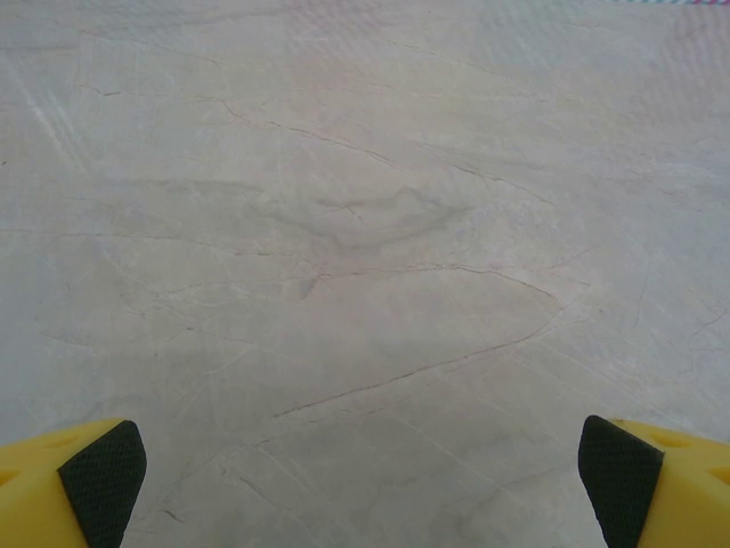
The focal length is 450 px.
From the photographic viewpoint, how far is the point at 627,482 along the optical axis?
0.08 metres

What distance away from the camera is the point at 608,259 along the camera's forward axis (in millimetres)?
194

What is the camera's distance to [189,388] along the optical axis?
15.3 cm

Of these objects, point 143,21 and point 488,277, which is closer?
point 488,277

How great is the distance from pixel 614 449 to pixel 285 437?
3.76 inches

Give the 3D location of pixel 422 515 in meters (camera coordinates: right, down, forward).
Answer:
(0.019, 0.072, 0.133)

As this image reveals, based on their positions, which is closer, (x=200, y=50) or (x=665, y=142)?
(x=665, y=142)

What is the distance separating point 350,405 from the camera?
152 millimetres

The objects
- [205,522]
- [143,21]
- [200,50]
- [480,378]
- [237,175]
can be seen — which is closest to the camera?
[205,522]

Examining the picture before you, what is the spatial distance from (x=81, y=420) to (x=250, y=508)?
6.4 cm

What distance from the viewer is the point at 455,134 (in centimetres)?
24.3

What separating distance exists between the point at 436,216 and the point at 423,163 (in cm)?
3.7

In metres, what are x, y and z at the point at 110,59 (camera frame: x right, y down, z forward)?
(-0.154, -0.134, 0.275)

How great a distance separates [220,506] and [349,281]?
9.1 centimetres

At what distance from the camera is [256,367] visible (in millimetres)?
159

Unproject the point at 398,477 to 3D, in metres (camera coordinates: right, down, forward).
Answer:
(0.012, 0.063, 0.139)

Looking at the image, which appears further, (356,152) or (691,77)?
(691,77)

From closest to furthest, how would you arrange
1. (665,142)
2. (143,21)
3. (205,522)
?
(205,522) < (665,142) < (143,21)

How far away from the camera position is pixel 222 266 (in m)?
0.18

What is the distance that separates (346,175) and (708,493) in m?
0.18

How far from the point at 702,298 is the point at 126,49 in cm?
34.4

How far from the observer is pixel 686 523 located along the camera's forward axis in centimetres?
6.7

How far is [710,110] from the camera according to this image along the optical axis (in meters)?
0.27
